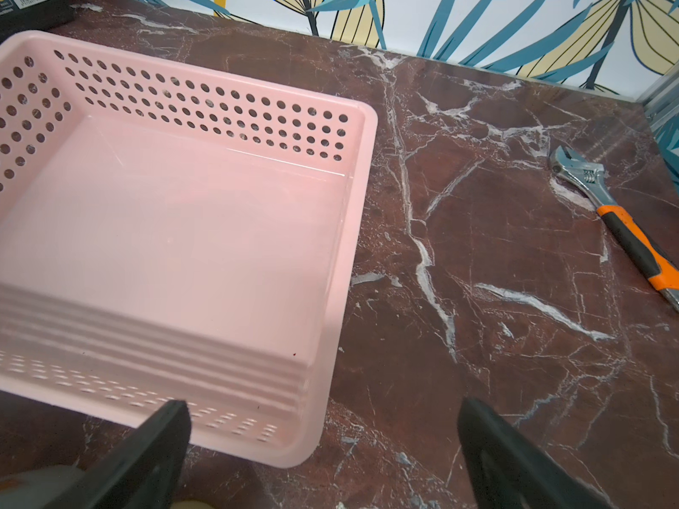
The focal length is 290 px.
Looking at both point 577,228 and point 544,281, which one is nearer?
point 544,281

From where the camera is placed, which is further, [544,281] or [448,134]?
[448,134]

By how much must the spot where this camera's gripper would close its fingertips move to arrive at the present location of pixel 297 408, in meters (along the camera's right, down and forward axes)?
(-0.028, 0.062, 0.127)

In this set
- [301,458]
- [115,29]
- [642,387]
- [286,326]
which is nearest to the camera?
[301,458]

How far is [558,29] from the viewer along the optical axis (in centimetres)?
41.3

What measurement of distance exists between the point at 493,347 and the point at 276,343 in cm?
19.3

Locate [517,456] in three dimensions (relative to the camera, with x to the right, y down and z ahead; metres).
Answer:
(0.043, 0.045, 0.072)

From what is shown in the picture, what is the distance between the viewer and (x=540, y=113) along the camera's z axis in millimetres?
405

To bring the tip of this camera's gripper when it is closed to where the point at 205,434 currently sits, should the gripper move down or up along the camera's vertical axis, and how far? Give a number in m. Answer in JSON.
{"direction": "down", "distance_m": 0.035}

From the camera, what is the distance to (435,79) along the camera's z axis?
0.413m

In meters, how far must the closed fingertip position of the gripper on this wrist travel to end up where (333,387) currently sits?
0.149

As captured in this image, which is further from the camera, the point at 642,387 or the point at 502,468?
the point at 642,387

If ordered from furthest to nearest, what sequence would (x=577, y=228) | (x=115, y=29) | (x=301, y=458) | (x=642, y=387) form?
(x=115, y=29) > (x=577, y=228) > (x=642, y=387) > (x=301, y=458)

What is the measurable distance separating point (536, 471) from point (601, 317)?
0.305 metres

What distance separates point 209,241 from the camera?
0.269 meters

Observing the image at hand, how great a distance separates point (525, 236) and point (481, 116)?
170mm

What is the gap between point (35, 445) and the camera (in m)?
0.195

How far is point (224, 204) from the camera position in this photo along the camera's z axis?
0.287 meters

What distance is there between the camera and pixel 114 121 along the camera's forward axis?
310 millimetres

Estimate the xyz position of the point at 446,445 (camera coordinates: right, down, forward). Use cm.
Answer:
(8.2, 13.8, 22.9)

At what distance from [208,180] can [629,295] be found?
0.444 metres

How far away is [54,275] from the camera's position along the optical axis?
24.0 centimetres

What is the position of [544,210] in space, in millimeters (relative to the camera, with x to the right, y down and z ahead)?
(231, -47, 338)

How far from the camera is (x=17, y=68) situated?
242 mm

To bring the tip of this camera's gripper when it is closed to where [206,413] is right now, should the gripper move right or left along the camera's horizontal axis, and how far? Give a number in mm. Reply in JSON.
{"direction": "left", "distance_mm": 83}

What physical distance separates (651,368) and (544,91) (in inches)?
13.70

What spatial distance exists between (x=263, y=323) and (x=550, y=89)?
49.9 centimetres
